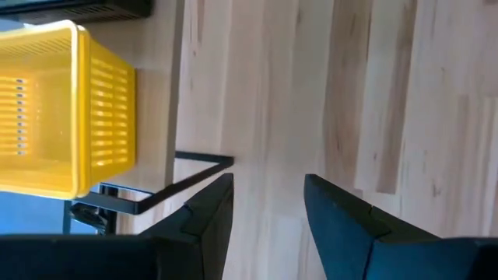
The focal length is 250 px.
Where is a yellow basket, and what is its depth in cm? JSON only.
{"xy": [40, 145], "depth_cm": 25.6}
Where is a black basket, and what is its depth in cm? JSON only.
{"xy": [99, 12], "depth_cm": 20.6}
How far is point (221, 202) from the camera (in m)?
0.08
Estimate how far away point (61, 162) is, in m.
0.24
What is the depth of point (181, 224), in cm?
6.3
